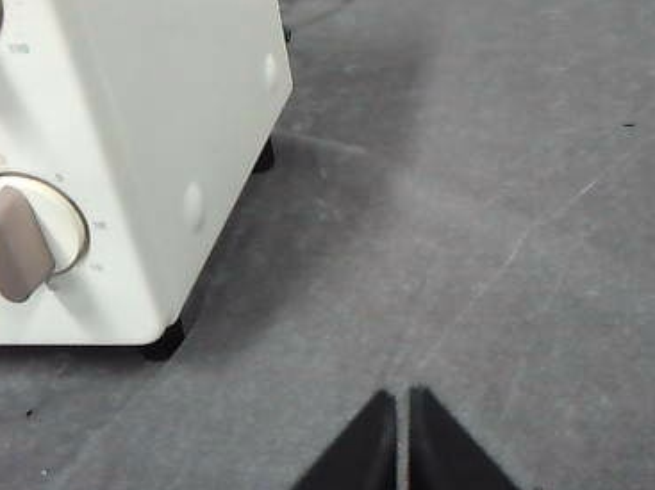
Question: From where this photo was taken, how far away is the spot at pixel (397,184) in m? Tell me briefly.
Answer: Estimated at 0.407 metres.

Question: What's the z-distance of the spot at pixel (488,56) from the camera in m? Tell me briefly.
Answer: Looks like 0.523 metres.

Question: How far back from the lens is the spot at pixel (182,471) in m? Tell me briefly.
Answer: Roughly 0.274 metres from the viewpoint.

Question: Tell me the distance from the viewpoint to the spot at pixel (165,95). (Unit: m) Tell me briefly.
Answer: It's 0.282 metres away.

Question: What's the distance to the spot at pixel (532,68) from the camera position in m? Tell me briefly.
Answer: I'd estimate 0.499 metres.

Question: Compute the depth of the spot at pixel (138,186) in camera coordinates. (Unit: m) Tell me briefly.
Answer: It's 0.262 metres away.

